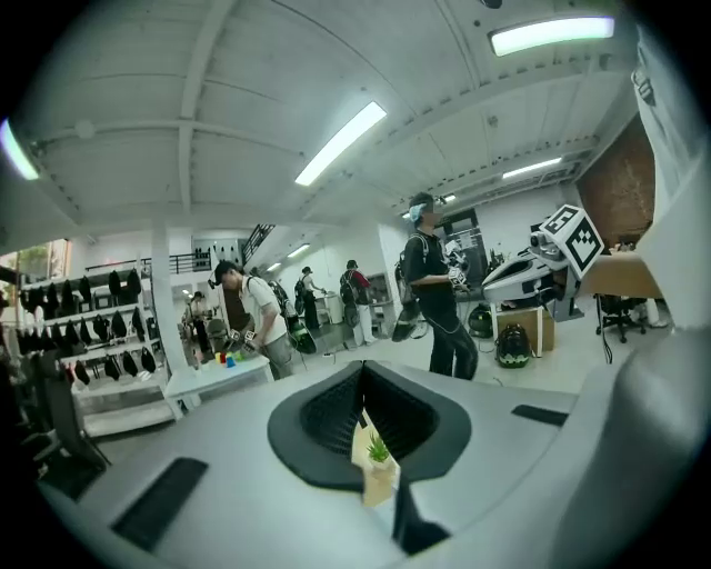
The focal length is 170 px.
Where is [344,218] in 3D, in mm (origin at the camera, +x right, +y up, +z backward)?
(-322, 1586, -3988)

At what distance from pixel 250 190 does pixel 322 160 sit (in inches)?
55.01

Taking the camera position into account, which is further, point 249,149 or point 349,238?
point 349,238

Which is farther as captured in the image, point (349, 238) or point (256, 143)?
point (349, 238)

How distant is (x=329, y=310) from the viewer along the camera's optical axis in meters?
4.219

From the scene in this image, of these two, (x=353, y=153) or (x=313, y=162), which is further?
(x=353, y=153)

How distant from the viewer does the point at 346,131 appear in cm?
113.7

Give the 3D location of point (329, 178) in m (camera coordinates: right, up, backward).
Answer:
(-0.441, 1.609, -2.335)

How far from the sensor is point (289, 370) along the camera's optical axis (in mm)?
1370

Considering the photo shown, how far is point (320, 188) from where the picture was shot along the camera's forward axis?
2.542 m

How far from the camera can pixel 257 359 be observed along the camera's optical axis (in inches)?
46.04

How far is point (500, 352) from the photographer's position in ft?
4.534

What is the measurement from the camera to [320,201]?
2642 millimetres

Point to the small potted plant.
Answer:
(380, 451)

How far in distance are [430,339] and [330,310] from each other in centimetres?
247.5

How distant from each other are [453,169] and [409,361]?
11.010ft

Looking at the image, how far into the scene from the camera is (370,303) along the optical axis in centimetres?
335.9

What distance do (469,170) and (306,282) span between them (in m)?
4.256
